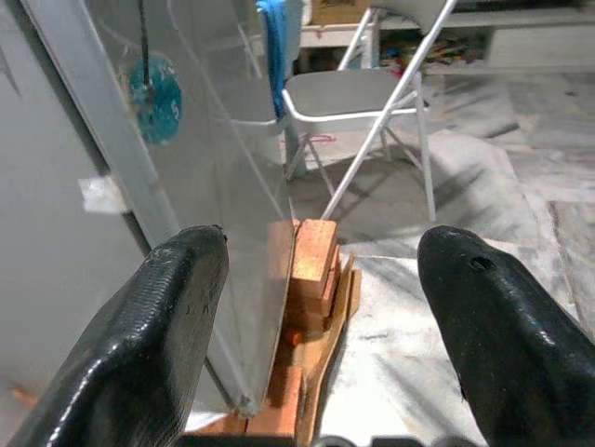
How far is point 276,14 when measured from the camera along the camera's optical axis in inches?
41.05

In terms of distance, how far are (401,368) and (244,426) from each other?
1.218ft

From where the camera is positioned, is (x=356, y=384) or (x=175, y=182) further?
(x=356, y=384)

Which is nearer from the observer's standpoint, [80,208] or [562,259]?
[80,208]

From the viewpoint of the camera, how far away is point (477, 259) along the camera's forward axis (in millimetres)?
77

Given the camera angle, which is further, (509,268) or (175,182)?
(175,182)

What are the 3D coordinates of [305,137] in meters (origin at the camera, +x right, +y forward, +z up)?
(0.019, 1.357, 0.302)

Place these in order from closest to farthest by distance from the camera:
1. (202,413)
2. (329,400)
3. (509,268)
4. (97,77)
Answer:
(509,268), (97,77), (202,413), (329,400)

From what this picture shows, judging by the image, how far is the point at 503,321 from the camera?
6.4 centimetres

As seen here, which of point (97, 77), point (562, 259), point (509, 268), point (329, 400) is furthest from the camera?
point (562, 259)

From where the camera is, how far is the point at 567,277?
3.320 ft

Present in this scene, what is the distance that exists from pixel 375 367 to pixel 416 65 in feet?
2.322

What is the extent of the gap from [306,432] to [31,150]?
663mm

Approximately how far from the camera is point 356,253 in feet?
3.775

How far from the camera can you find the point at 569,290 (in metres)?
0.979

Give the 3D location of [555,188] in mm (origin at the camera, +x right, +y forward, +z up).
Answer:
(887, 1313, 117)

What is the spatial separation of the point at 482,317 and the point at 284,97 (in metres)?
1.090

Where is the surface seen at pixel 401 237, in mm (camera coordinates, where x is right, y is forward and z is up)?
(315, 1185, -49)

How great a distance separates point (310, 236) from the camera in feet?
3.054

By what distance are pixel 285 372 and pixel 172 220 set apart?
57.1 centimetres

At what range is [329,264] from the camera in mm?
929

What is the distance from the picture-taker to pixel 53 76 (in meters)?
0.257

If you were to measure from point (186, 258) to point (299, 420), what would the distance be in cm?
77.3
